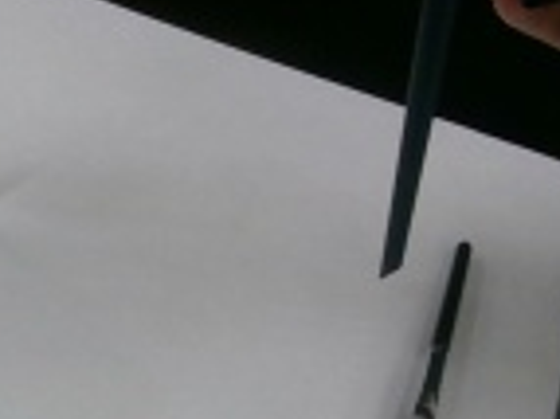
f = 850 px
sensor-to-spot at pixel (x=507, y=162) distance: 57.0cm
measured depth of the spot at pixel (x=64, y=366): 27.0cm
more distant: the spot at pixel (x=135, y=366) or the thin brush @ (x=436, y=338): the thin brush @ (x=436, y=338)
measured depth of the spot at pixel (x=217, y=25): 90.8cm
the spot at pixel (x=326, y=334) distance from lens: 33.9cm
